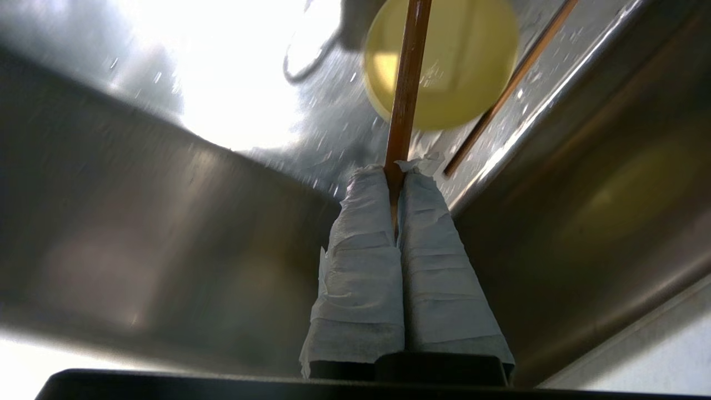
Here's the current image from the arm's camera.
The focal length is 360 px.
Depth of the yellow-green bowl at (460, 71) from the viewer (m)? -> Roughly 0.295 m from the viewpoint.
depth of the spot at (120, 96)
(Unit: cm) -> I'd say 31.1 cm.
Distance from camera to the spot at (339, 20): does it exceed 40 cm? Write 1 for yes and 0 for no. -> 0
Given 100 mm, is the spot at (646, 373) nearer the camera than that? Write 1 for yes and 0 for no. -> 0
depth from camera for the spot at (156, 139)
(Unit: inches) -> About 13.1 in.
